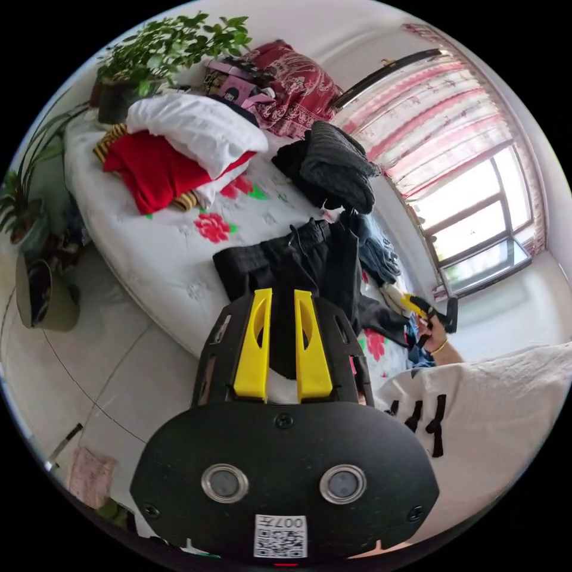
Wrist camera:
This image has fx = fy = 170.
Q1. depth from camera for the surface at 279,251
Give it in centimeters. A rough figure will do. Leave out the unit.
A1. 39

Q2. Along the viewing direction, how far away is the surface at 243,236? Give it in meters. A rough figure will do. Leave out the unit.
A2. 0.39

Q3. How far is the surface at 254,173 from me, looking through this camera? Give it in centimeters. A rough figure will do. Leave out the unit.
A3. 51

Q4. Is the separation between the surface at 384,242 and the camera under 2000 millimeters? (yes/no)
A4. yes

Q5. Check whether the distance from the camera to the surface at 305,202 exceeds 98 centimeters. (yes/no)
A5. no

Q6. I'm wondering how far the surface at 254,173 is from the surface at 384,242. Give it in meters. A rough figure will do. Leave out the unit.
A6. 0.78

